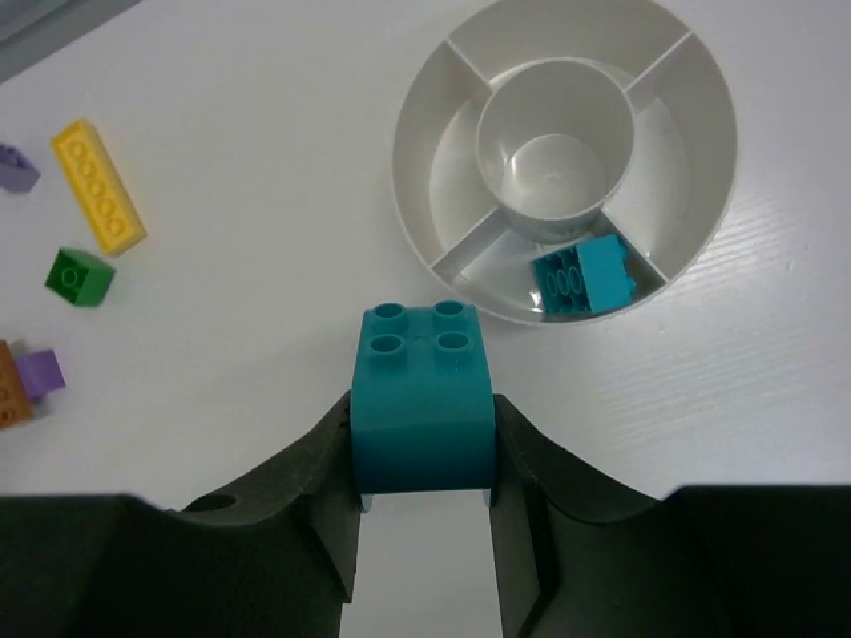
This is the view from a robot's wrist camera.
To get the white divided dish at [563, 122] more centred, should the arm rotate the camera a bit left? Answer: No
If this photo were rotated 360 degrees, which side would the white divided dish at [563, 122] be on, left or right? Answer: Right
